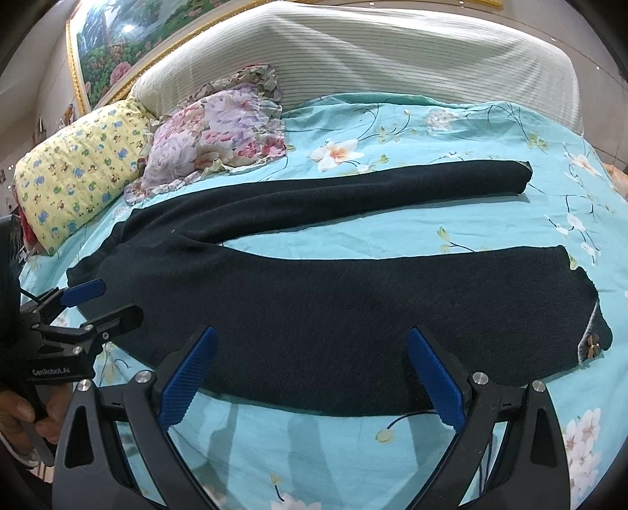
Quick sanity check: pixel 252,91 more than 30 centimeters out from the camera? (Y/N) Y
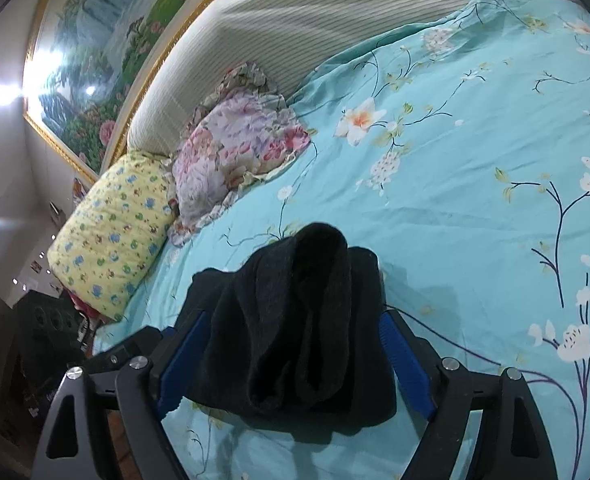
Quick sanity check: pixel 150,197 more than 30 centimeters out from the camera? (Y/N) Y
